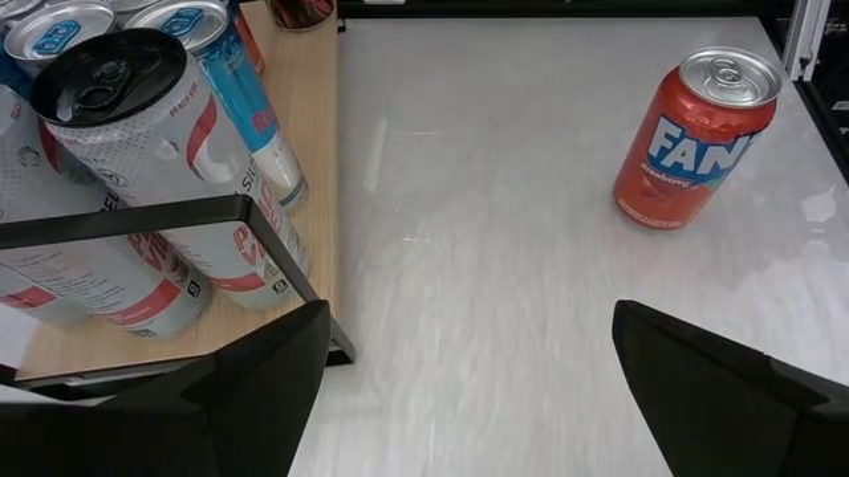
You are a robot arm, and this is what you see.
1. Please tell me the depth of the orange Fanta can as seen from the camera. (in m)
Maybe 0.256 m.
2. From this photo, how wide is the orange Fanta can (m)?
That'd be about 0.065 m.
